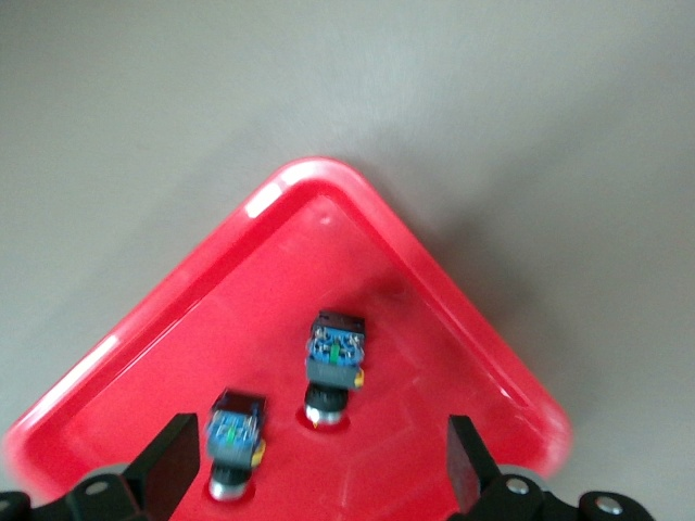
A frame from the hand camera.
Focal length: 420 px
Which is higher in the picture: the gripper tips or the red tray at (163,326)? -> the red tray at (163,326)
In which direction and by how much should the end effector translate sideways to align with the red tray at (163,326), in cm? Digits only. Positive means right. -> -12.0
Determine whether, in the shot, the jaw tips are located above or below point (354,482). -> above
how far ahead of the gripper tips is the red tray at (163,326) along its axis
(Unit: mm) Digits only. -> 128
